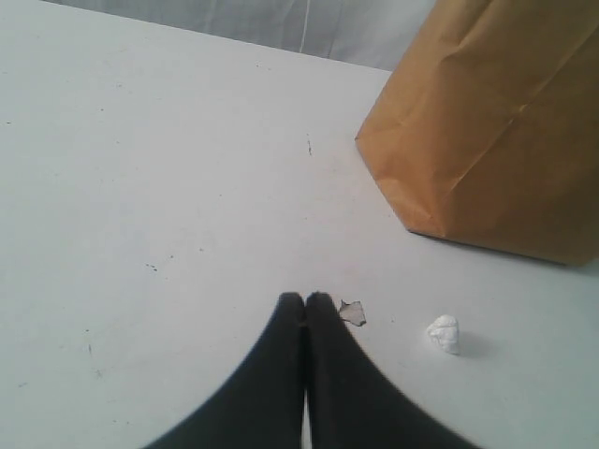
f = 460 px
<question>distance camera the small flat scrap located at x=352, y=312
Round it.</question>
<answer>13 in</answer>
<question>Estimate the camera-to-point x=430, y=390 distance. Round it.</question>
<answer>11 in</answer>
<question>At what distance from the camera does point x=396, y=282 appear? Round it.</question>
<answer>14 in</answer>
